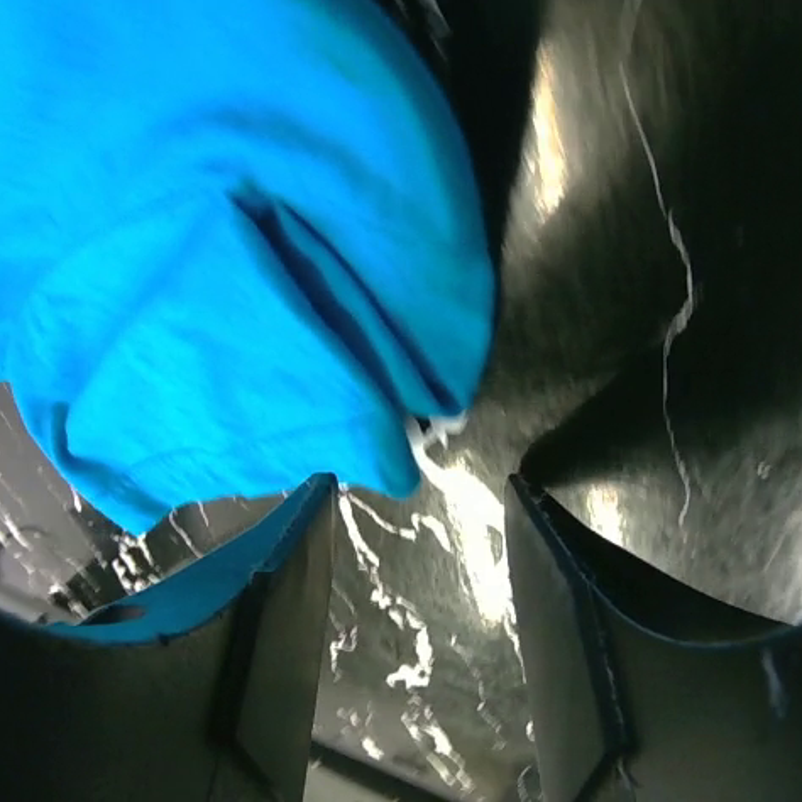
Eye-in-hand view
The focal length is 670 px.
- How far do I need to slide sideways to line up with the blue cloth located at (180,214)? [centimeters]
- Maybe 5.4 cm left.
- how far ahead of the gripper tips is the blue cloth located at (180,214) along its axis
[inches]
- Still 1.9 in.
